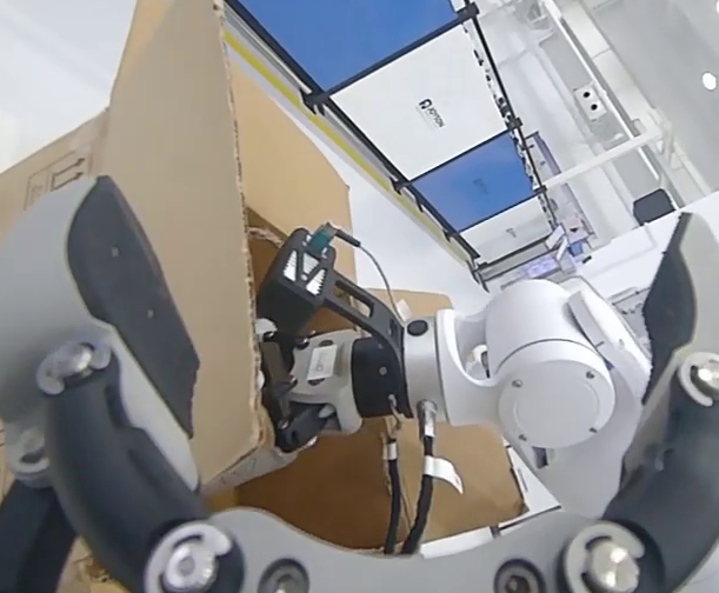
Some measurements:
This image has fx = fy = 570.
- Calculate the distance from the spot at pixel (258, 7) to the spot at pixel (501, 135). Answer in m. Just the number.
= 2.18
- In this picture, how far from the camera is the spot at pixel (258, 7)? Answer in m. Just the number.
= 2.58
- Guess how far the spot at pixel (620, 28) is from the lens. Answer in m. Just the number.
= 7.72
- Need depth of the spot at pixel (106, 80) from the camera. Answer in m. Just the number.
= 1.63
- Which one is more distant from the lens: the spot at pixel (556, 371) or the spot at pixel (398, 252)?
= spot at pixel (398, 252)
